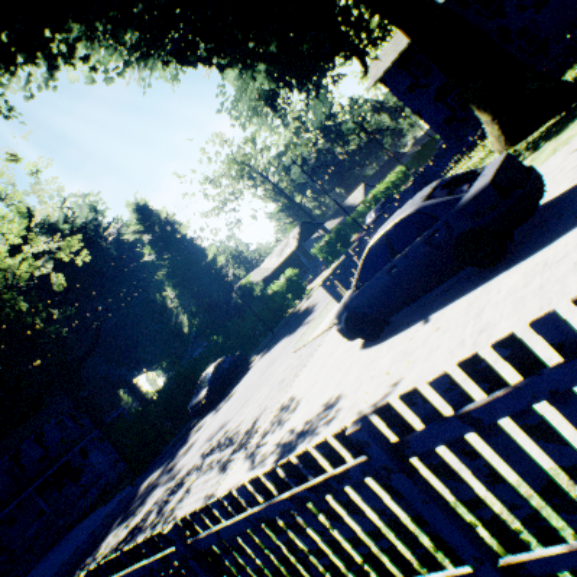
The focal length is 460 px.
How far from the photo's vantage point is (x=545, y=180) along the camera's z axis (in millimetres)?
10181

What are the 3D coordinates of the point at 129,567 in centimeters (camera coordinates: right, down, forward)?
(-177, 303, 516)

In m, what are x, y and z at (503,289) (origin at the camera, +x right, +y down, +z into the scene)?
(2.93, -0.02, 6.97)

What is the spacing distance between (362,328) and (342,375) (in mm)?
1083

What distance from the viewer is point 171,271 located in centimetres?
4157

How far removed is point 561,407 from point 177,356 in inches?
3039

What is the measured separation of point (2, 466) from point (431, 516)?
1795 inches

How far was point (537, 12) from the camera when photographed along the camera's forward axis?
1139 inches

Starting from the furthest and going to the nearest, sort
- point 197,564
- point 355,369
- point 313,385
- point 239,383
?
point 239,383 → point 313,385 → point 355,369 → point 197,564

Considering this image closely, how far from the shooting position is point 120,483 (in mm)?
32976

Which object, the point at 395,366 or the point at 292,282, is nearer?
the point at 395,366

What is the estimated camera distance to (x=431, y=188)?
346 inches

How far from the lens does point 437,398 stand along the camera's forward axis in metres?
5.79

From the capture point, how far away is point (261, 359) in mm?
26940

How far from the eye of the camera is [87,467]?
42462 millimetres

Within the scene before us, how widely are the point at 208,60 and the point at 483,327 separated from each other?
17413 millimetres

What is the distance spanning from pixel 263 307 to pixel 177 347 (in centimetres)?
3707

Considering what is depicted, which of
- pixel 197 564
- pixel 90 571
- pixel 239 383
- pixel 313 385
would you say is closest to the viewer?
pixel 197 564

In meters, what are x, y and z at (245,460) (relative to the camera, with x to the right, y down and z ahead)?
(-1.02, 3.70, 10.43)

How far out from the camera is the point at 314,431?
8.32 metres

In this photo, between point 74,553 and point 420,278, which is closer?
point 420,278

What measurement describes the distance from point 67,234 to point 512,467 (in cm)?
5554

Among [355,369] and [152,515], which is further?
[152,515]
